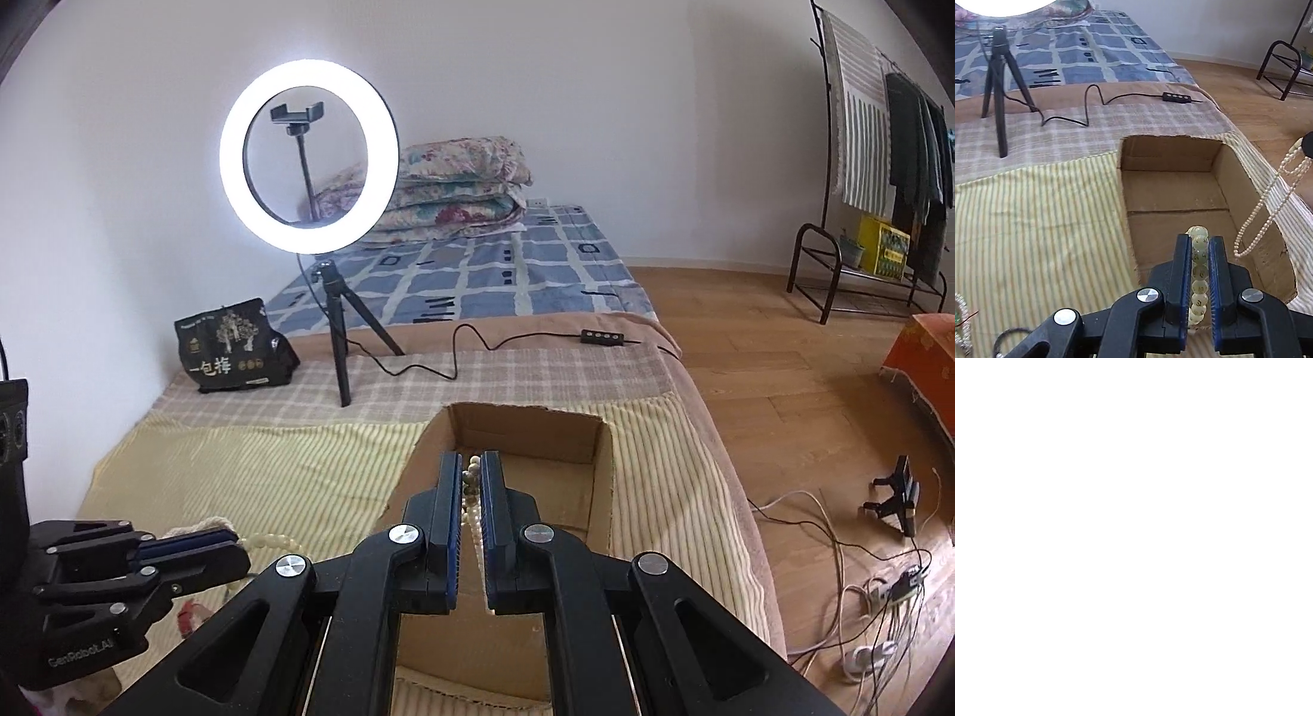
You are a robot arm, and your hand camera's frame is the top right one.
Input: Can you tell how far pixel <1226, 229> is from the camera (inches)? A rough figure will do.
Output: That's 14 in.
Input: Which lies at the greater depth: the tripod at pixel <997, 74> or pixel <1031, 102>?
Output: Pixel <1031, 102>, I'd say.
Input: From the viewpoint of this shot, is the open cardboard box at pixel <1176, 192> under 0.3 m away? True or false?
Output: false
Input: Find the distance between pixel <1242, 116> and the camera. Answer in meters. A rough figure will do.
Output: 1.30 m from the camera.
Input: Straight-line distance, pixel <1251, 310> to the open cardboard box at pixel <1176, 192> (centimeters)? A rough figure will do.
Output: ~32 cm
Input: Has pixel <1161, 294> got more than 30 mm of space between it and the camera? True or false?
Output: true
